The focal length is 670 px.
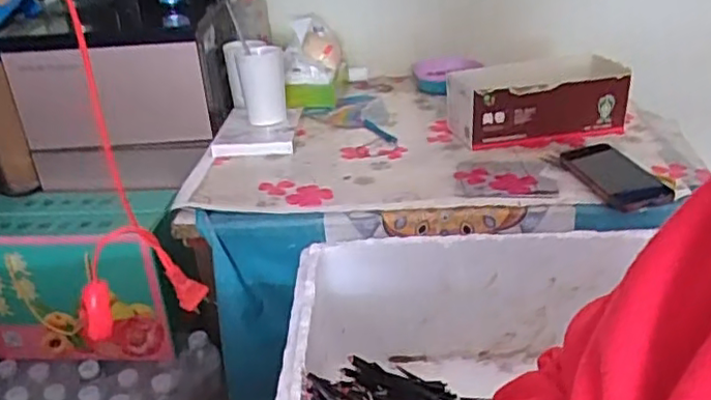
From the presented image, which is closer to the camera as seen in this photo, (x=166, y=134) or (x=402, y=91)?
(x=166, y=134)

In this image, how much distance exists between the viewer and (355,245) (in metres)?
0.86

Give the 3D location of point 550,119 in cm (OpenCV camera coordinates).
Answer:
(29.5, -12.1, 101.8)

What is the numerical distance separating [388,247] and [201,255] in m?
0.25

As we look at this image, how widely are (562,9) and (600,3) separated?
98mm

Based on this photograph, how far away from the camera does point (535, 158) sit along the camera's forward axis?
978 millimetres

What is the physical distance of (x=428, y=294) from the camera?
2.889 ft

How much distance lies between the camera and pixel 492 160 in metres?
0.98

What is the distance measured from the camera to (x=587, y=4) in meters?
1.30

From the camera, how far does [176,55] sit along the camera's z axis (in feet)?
3.34

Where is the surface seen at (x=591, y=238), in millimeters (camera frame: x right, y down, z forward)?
(297, 49, 840)

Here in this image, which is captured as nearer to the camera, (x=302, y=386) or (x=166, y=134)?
(x=302, y=386)

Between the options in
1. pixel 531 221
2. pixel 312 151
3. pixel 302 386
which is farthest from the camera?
pixel 312 151

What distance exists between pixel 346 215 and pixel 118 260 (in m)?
0.38

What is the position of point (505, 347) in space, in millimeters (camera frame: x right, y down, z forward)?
(207, 203, 917)

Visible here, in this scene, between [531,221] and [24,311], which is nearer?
[531,221]

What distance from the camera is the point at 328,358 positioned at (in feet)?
2.99

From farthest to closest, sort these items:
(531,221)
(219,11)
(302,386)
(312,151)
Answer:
(219,11)
(312,151)
(531,221)
(302,386)

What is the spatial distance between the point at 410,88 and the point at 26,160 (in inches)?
27.04

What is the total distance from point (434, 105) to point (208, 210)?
1.592 ft

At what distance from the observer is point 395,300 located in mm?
884

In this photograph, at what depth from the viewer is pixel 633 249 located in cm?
83.9

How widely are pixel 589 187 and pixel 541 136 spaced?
0.16 meters
